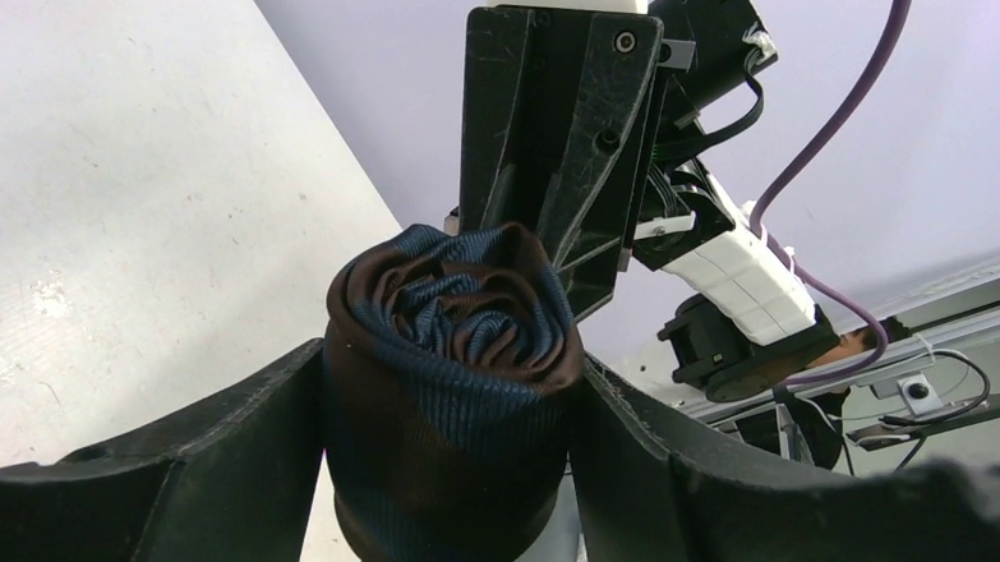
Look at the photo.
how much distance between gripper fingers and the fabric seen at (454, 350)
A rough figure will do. roughly 0.04m
